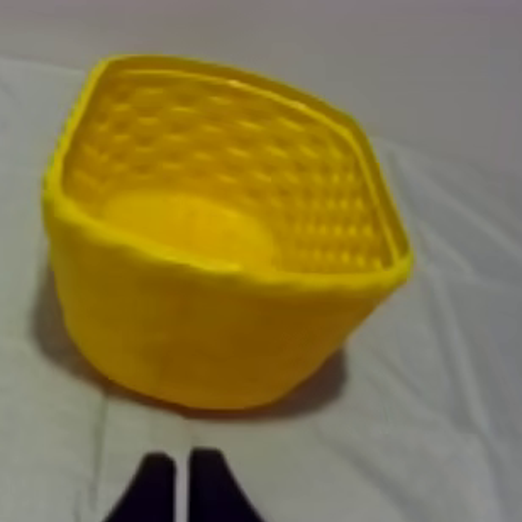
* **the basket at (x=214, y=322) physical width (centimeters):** 16.2
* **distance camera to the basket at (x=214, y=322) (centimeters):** 28.8
